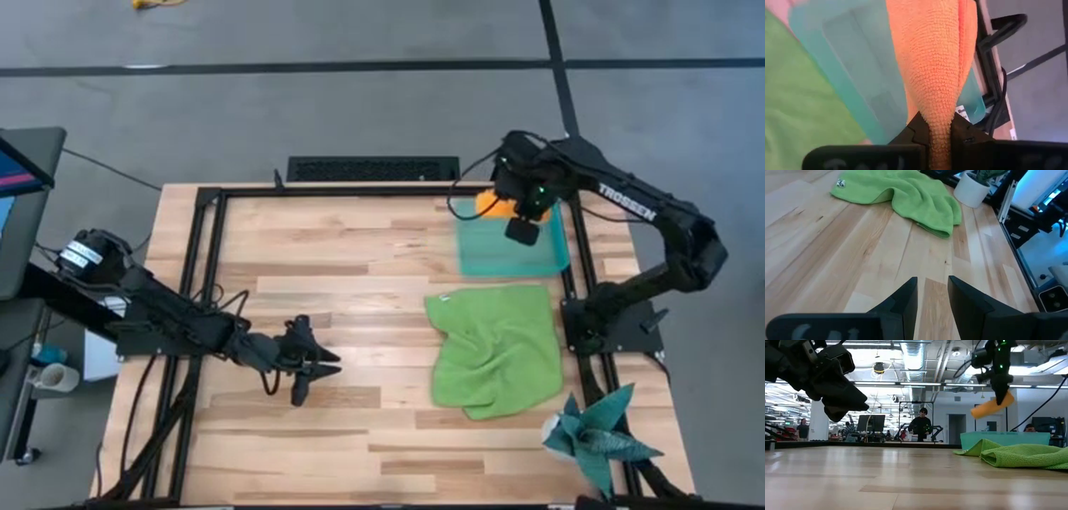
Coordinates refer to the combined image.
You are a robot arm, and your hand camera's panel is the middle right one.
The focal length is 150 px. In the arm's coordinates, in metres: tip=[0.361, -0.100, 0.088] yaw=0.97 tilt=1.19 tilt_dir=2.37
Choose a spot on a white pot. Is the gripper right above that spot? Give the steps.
White pot: pixel (971, 189)
Where the gripper would land: (894, 328)
Offset right in the picture ≈ 0.170 m
Offset up in the picture ≈ 0.406 m
Picture right, in the arm's axes = (cos(yaw), sin(yaw)) = (cos(0.97), sin(0.97)) = (0.565, 0.825)
Picture up, in the arm's axes = (-sin(yaw), cos(yaw)) = (-0.825, 0.565)
Move = offset right * picture right + offset up * picture up = 0.170 * (0.565, 0.825) + 0.406 * (-0.825, 0.565) = (-0.239, 0.370) m
Goal = tip + move = (0.361, -0.100) + (-0.239, 0.370) = (0.122, 0.270) m
Distance to move = sqrt((-0.239)^2 + 0.370^2) = 0.440 m
Lined up (within 0.02 m)? 0.440 >= 0.02, so no
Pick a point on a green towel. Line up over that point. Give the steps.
Green towel: pixel (902, 193)
Where the gripper would land: (894, 328)
Offset right in the picture ≈ -0.023 m, after correcting for the viewing angle (in raw pixels, the point is right of the landing spot)
Offset up in the picture ≈ 0.268 m
Picture right, in the arm's axes = (cos(yaw), sin(yaw)) = (cos(0.97), sin(0.97)) = (0.565, 0.825)
Picture up, in the arm's axes = (-sin(yaw), cos(yaw)) = (-0.825, 0.565)
Move = offset right * picture right + offset up * picture up = -0.023 * (0.565, 0.825) + 0.268 * (-0.825, 0.565) = (-0.234, 0.132) m
Goal = tip + move = (0.361, -0.100) + (-0.234, 0.132) = (0.127, 0.032) m
Distance to move = sqrt((-0.234)^2 + 0.132^2) = 0.269 m
Lined up before the move (within 0.02 m)? 0.269 >= 0.02, so no
